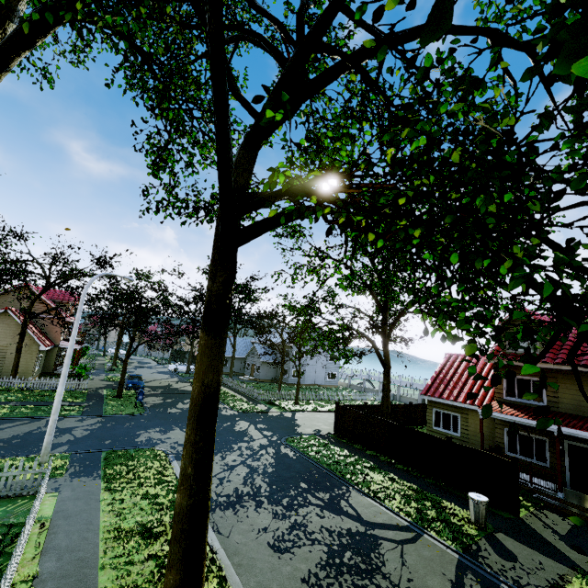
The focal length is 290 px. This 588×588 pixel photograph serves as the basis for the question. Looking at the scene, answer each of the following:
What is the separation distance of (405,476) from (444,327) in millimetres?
13044

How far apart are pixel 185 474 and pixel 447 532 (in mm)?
9980

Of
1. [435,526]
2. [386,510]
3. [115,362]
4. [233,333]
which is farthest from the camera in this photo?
[115,362]

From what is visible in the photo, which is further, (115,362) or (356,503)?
(115,362)

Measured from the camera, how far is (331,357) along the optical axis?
49.8m

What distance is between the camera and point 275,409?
2831cm

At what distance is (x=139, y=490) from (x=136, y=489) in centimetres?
18

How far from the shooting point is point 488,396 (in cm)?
1881

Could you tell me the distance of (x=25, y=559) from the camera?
7.23 m

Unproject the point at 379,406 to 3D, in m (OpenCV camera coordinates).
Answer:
(7.03, 9.21, 24.06)

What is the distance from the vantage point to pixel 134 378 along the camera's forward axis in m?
32.2

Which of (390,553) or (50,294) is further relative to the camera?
(50,294)

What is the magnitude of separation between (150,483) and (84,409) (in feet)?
44.3

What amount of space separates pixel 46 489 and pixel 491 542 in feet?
51.3

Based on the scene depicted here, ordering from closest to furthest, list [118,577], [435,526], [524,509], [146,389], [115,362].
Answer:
1. [118,577]
2. [435,526]
3. [524,509]
4. [146,389]
5. [115,362]

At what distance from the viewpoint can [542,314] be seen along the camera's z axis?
2619 millimetres

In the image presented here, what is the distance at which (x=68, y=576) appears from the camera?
6.86m

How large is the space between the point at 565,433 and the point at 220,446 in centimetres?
1704

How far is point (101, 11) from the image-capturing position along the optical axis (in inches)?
587

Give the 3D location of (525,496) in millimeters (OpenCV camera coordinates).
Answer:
(10647, 9335, 13547)

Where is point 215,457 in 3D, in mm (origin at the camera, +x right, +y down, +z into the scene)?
(-4045, 8398, 15141)

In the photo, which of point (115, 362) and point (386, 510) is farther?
point (115, 362)

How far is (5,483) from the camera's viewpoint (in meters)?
10.4
